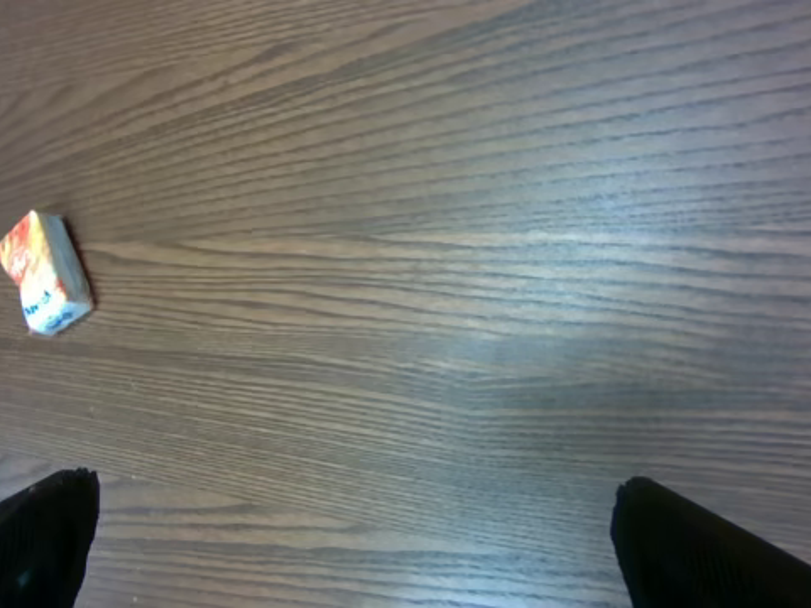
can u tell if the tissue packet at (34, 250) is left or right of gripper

I'm going with left.

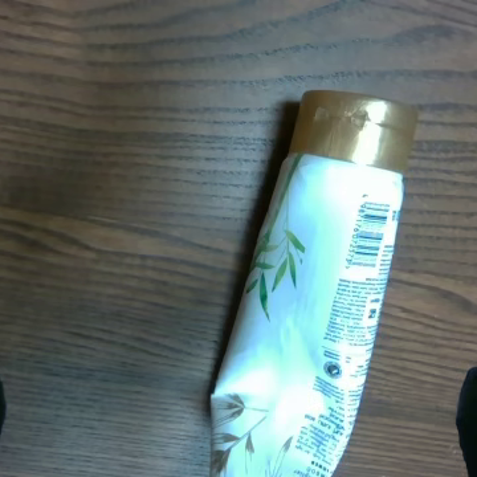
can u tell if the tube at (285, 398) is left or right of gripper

I'm going with right.

